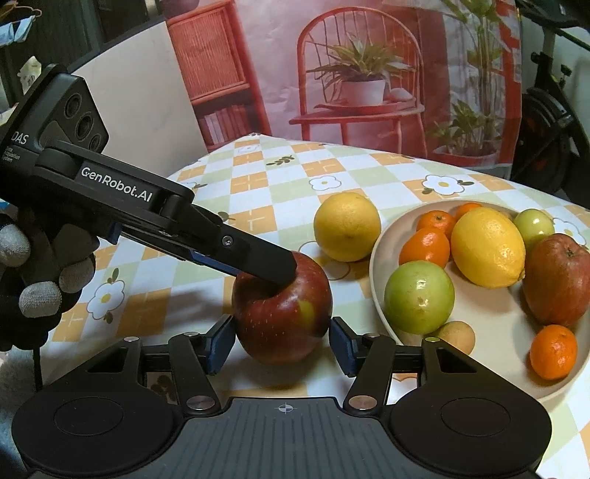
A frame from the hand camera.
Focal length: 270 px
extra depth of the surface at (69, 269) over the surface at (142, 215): 3.1 cm
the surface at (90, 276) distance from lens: 14.2 cm
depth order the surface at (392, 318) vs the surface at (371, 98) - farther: The surface at (371, 98)
